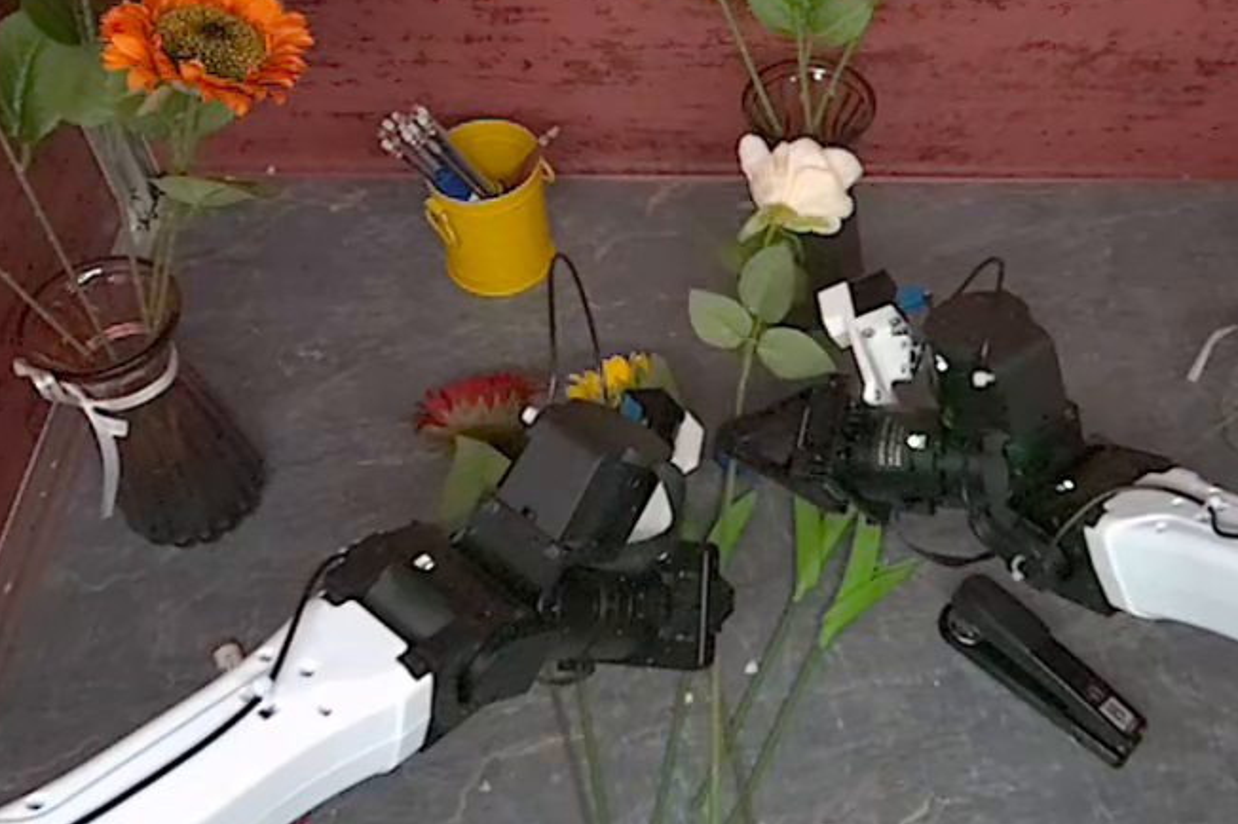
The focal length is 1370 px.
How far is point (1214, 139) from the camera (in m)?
1.245
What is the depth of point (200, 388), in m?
0.940
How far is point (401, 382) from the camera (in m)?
1.095
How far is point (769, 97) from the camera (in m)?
1.009
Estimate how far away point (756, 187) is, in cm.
95.6
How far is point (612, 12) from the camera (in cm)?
113.0
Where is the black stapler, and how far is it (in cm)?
(982, 619), 91.9 cm
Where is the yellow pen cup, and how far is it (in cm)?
(502, 243), 110.8 cm
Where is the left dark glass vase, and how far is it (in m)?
(103, 331), 0.907 m
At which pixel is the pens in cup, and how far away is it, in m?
(412, 133), 1.024 m
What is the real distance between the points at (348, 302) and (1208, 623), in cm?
76.8
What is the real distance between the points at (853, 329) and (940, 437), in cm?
10.1
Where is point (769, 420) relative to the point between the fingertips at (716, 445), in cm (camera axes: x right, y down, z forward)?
3.3, -1.7, -2.5
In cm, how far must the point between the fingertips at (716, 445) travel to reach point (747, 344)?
6.9
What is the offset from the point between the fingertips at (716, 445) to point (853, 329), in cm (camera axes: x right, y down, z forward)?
8.4, -7.3, -2.0
